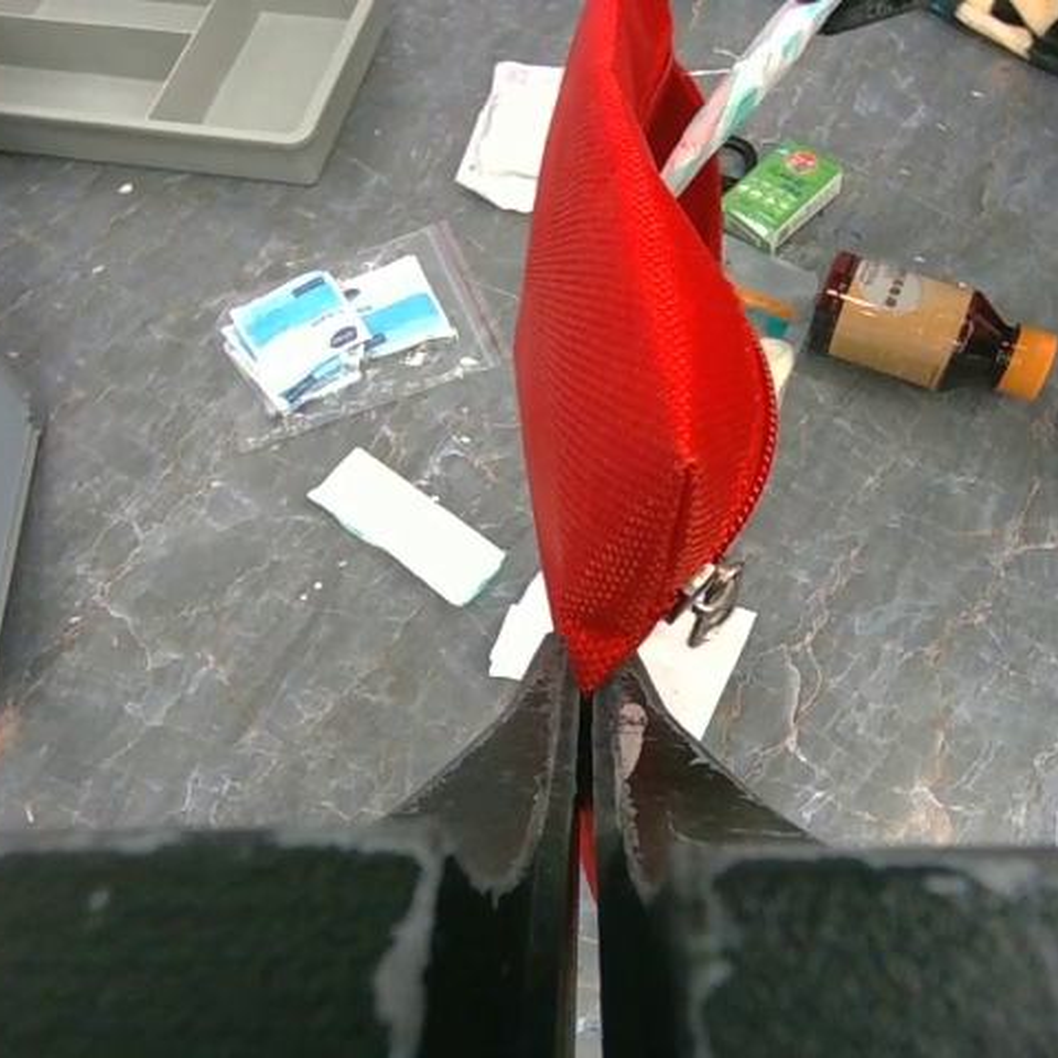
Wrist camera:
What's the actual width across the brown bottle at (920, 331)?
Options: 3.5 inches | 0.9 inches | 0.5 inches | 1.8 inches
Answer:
1.8 inches
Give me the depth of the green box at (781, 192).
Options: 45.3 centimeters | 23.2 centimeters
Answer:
45.3 centimeters
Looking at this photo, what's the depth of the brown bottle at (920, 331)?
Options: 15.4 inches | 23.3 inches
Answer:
15.4 inches
